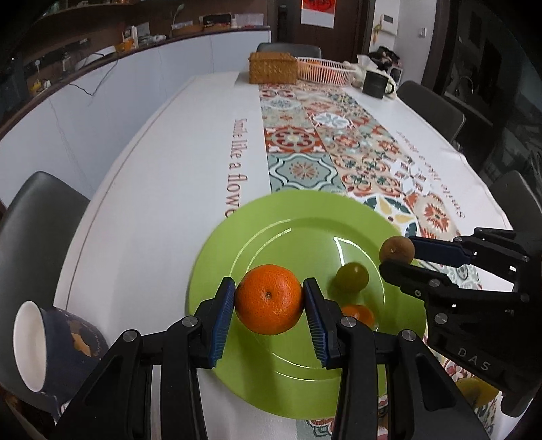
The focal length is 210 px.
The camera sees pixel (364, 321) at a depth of 135 mm.
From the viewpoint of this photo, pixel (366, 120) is 415 mm away.
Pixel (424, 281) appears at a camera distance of 91 mm.
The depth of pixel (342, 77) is 561 mm.
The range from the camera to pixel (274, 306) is 100 mm.
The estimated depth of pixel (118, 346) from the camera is 52 mm.
